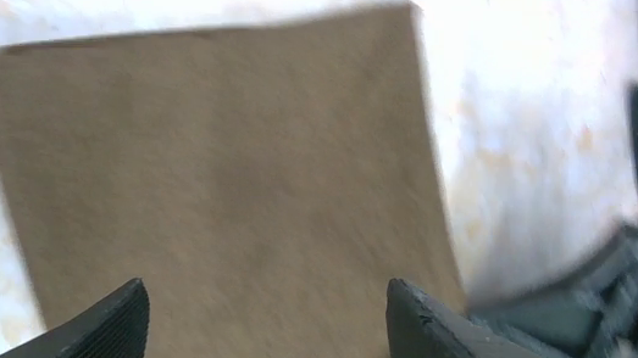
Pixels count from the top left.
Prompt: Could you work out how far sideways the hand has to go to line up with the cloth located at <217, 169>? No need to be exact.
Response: 3cm left

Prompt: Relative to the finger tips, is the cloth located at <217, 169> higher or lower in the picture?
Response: higher

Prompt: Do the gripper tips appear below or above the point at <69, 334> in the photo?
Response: above

